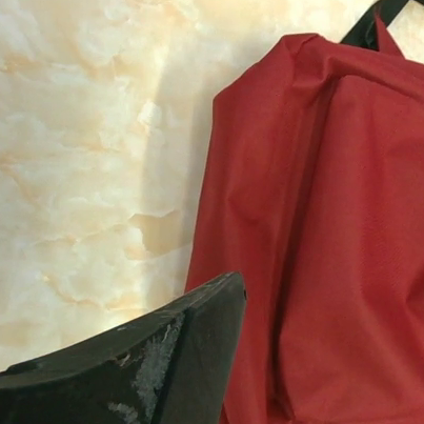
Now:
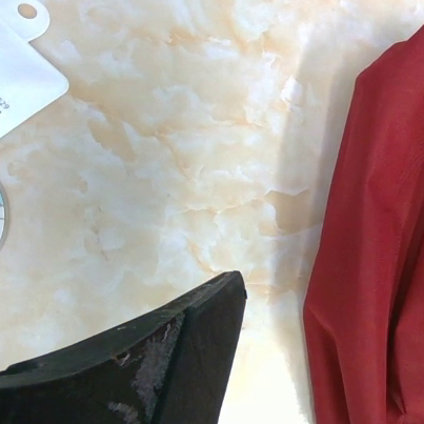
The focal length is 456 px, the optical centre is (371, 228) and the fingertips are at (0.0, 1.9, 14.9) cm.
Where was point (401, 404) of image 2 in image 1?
[289, 410]
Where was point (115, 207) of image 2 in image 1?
out of view
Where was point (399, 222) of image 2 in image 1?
[270, 234]
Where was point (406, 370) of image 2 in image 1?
[292, 377]
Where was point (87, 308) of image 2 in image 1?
out of view
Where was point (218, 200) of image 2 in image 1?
[76, 228]
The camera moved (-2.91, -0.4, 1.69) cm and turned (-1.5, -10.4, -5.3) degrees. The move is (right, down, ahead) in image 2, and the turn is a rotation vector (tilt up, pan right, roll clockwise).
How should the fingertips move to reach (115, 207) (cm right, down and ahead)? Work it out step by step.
Same point in image 1: out of view, so can't triangulate
Estimated depth ≈ 25.2 cm
Right of the camera ≈ -14.3 cm
Down from the camera ≈ -1.2 cm
Offset = (right, down, depth) - fingertips = (-14.3, -1.2, 25.2) - (0.0, 1.9, 14.9) = (-14.3, -3.1, 10.3) cm
Between the fingers? no
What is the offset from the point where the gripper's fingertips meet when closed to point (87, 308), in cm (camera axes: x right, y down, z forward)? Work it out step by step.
Same point in image 1: out of view, so can't triangulate
Estimated depth ≈ 24.5 cm
Right of the camera ≈ -15.4 cm
Down from the camera ≈ 4.4 cm
Offset = (right, down, depth) - fingertips = (-15.4, 4.4, 24.5) - (0.0, 1.9, 14.9) = (-15.4, 2.5, 9.6) cm
Between the fingers? no
